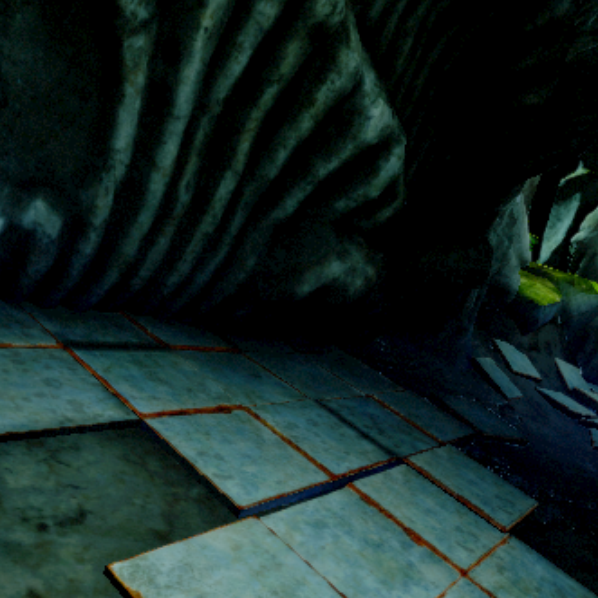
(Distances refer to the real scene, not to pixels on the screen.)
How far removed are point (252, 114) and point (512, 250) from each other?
7001mm

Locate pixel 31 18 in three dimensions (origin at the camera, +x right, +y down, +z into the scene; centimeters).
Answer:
(-142, -144, 344)

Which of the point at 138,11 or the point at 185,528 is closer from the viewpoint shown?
the point at 185,528

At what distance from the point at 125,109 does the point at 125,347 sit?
4.54 feet

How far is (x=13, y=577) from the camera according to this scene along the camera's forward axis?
1.75 metres

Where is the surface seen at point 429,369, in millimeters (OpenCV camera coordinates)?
(1648, 932, 7210)

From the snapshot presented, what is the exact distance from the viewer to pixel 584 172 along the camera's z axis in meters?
13.4

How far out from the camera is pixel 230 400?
3611 mm

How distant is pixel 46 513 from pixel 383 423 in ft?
9.29

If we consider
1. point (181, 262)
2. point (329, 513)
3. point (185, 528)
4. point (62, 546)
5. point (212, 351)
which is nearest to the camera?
point (62, 546)

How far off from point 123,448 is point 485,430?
12.2 ft

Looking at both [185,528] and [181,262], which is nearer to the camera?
[185,528]

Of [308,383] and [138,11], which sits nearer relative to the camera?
[138,11]

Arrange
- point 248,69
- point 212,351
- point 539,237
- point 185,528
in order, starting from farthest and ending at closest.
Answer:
point 539,237 > point 212,351 > point 248,69 > point 185,528

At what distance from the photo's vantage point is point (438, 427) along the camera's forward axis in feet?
15.6

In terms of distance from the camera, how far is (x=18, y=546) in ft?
6.16

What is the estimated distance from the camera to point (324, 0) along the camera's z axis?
3448 millimetres

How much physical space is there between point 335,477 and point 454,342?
5556mm

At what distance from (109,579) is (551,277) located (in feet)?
37.0

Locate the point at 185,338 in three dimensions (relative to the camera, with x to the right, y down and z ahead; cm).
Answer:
(-85, 33, 437)

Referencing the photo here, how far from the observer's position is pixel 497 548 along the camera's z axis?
10.2 feet

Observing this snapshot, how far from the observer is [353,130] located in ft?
12.9

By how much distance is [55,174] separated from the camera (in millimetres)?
3515
